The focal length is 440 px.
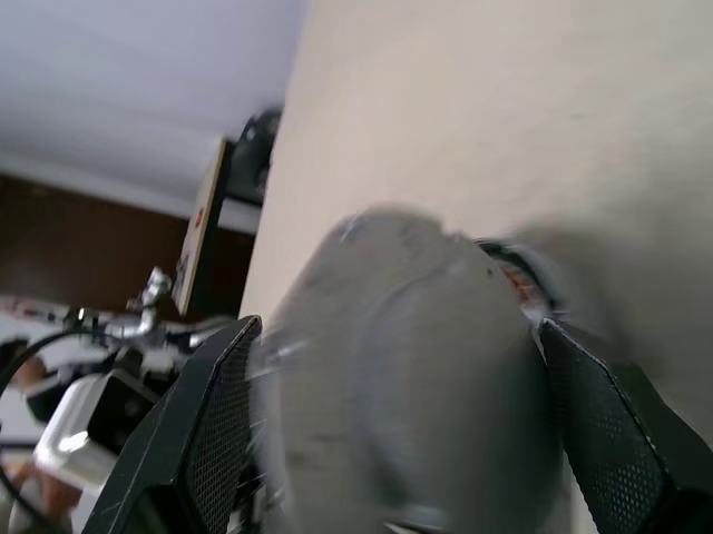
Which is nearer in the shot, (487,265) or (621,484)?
(621,484)

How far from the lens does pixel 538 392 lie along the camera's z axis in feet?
0.294

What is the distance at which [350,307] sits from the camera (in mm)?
79

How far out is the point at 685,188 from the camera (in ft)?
0.394

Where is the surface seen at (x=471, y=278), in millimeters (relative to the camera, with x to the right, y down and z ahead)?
(25, 2, 91)

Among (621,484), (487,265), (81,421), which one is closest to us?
(621,484)

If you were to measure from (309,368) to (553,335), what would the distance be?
0.168 feet

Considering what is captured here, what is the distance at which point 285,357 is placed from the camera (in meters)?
0.074

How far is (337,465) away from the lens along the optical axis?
2.72 inches

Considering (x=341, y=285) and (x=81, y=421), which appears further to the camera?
(x=81, y=421)

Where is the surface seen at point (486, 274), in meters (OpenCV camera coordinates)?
(0.029, 0.002, 0.094)

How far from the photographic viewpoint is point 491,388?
8.3cm

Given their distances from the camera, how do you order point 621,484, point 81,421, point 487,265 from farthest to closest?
point 81,421 > point 487,265 > point 621,484

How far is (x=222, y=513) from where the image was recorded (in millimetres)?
70

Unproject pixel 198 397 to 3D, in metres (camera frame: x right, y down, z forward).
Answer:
(-0.025, 0.021, 0.070)

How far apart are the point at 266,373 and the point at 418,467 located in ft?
0.095

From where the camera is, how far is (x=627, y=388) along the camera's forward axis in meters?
0.071

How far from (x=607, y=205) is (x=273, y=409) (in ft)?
0.409

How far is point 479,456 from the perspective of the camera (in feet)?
0.252

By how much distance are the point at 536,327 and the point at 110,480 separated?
0.286ft

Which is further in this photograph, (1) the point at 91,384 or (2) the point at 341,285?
(1) the point at 91,384
